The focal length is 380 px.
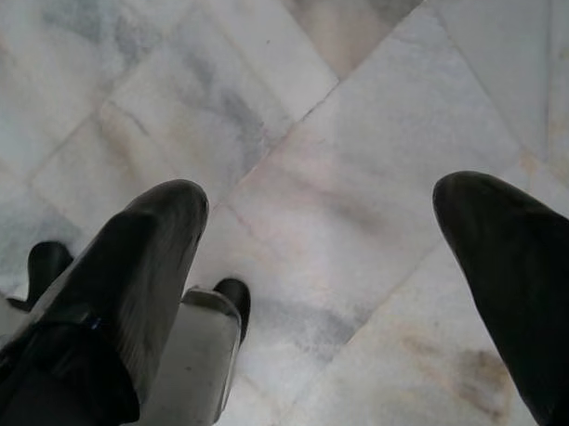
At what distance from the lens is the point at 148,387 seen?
0.07 m

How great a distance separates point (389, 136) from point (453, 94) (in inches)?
5.42

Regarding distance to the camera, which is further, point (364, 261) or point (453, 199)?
point (364, 261)

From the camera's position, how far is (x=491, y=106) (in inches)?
26.08

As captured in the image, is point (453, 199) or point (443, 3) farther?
point (443, 3)

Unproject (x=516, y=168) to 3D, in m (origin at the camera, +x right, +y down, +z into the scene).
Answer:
(0.403, -0.078, 0.659)

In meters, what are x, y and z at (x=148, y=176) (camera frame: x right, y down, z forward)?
(-0.232, -0.062, 0.644)

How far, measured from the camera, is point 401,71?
661 mm

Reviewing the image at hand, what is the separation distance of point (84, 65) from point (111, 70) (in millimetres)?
48

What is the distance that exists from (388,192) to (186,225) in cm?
60.1

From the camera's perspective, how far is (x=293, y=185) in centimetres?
64.8

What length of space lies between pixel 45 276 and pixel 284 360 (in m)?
0.40

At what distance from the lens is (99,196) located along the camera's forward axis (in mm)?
640

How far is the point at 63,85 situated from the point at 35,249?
28.3 cm

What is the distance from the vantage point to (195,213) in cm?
9.4

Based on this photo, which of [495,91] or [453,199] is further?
[495,91]

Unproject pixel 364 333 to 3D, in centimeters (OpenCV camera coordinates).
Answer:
(13.5, 20.3, 64.3)

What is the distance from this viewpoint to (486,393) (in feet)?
2.11

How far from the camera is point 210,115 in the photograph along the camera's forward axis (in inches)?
25.61

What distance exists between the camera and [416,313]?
645 mm

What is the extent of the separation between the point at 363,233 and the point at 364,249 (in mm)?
27
